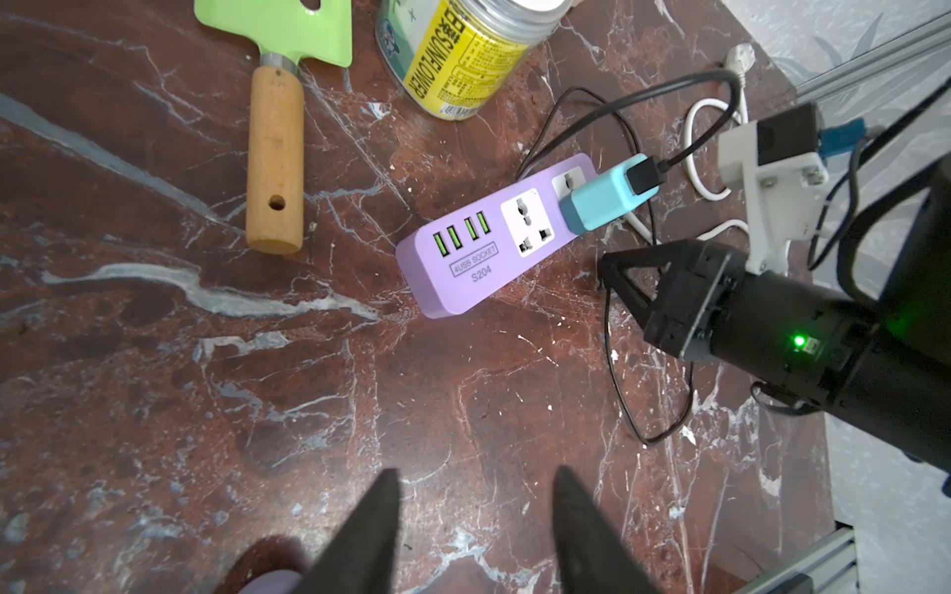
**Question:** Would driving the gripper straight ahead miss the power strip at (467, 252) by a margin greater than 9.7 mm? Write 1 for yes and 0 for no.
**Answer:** 1

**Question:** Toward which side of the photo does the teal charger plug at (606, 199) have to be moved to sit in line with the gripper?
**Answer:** left

